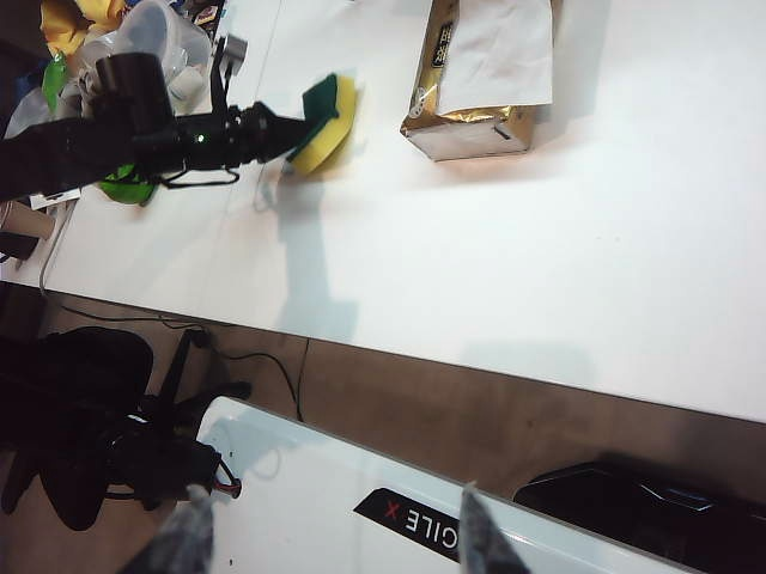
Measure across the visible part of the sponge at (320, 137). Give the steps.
Actual span: about 10.5 cm
Opposite edges: (312, 171), (336, 76)
Span in pixels = sqrt((336 - 312)^2 + (171 - 76)^2) = 98 px
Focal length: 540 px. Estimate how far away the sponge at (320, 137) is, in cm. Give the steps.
Depth = focal length * actual span / span in pixels = 540 * 10.5 / 98 = 57.9 cm
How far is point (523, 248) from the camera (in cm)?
41.2
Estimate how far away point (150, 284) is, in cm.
83.8
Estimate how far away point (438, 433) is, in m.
1.37
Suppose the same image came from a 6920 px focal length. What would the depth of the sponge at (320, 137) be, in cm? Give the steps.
Depth = focal length * actual span / span in pixels = 6920 * 10.5 / 98 = 741.4 cm
